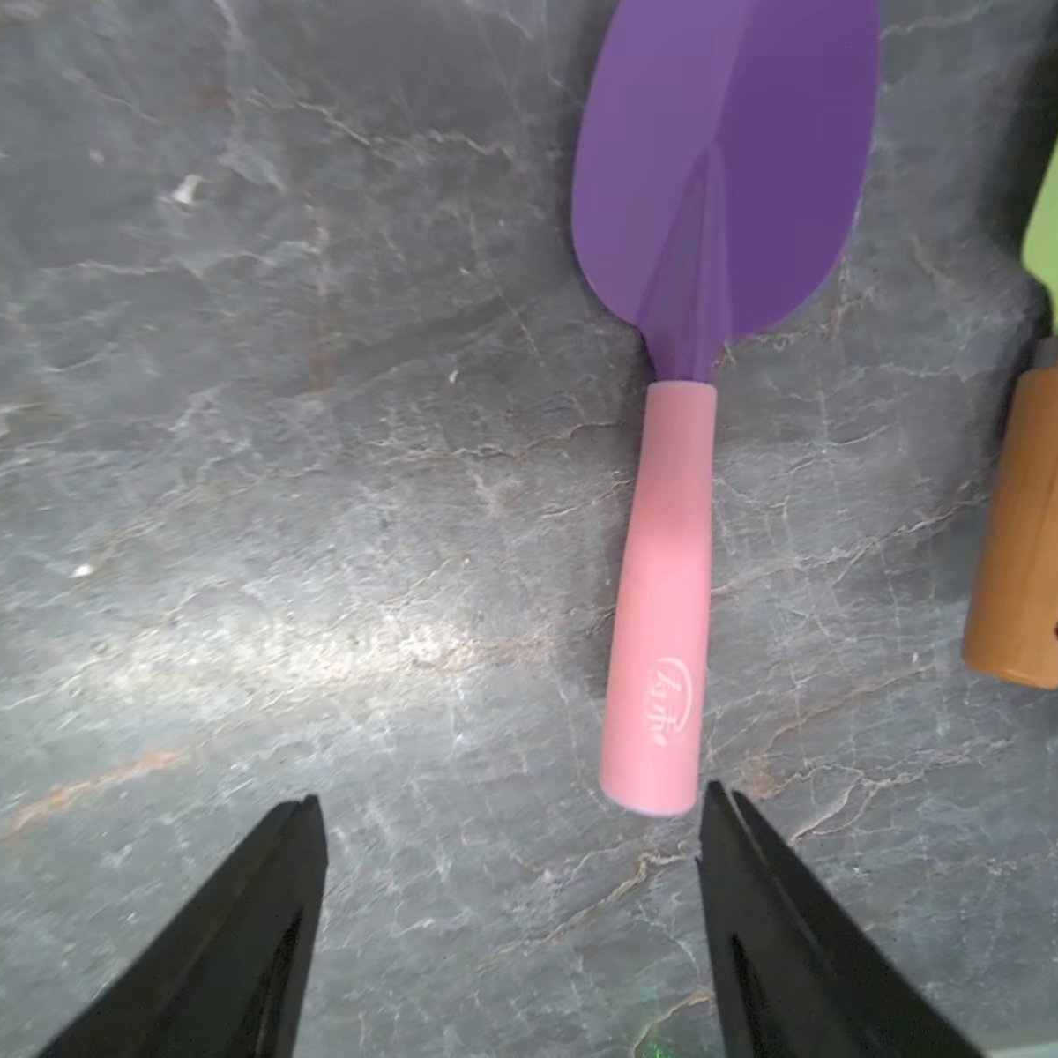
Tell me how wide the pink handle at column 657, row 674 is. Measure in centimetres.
About 2.2 cm, judging by the image.
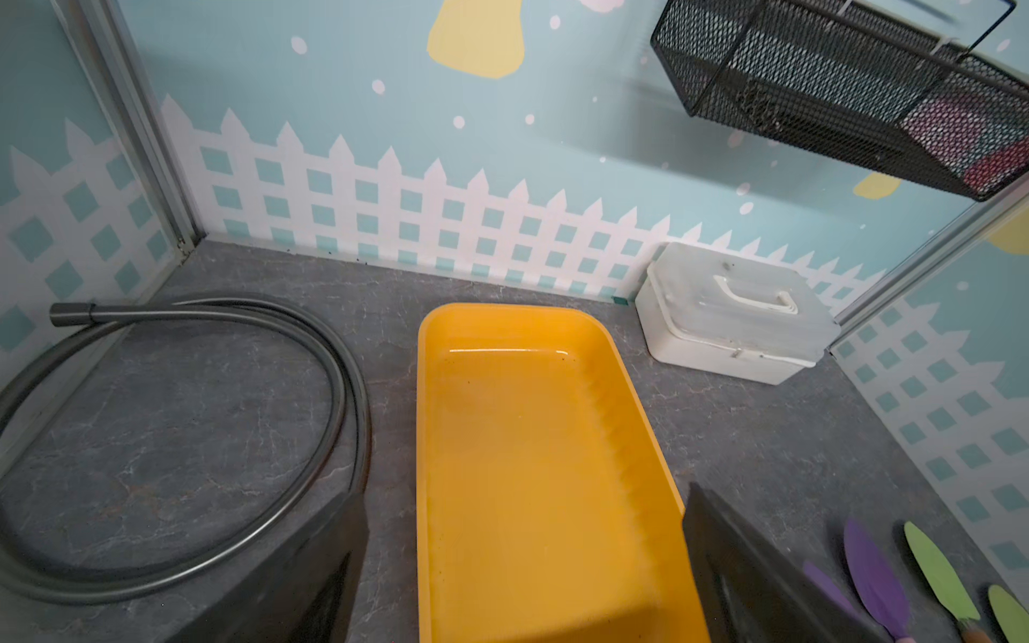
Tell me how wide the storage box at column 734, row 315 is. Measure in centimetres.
About 17.9 cm, judging by the image.
